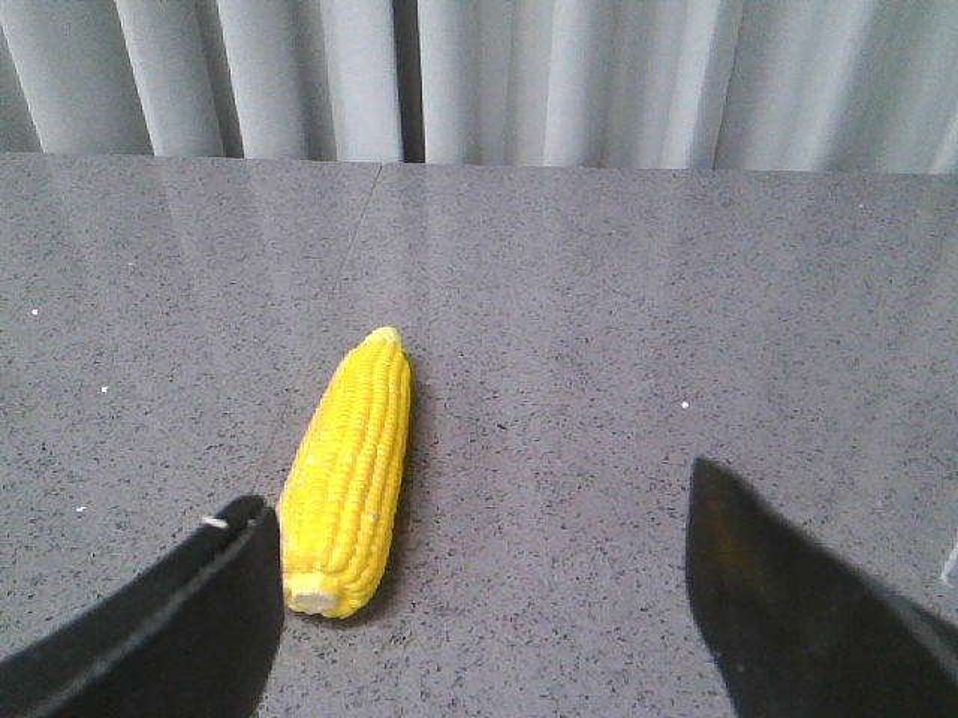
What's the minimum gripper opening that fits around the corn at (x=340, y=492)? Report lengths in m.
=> I'd put it at 0.048 metres.
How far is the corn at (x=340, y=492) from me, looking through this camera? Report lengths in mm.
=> Depth: 307 millimetres.
